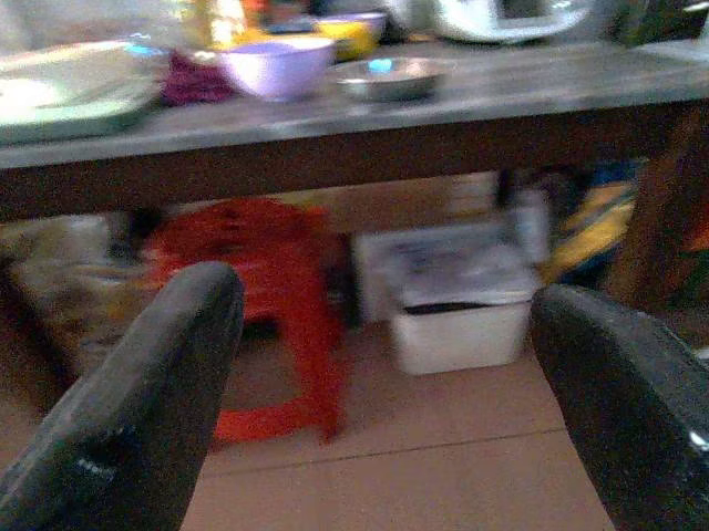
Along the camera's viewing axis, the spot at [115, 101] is twenty-two inches out.
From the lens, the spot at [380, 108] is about twenty-one inches away.
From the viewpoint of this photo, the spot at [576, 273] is forty-two inches away.
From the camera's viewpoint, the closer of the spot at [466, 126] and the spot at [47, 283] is the spot at [466, 126].
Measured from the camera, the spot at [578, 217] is forty inches away.
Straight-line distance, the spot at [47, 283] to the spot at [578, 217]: forty-seven inches.
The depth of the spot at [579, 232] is forty inches.
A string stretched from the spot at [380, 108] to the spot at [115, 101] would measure thirteen inches.
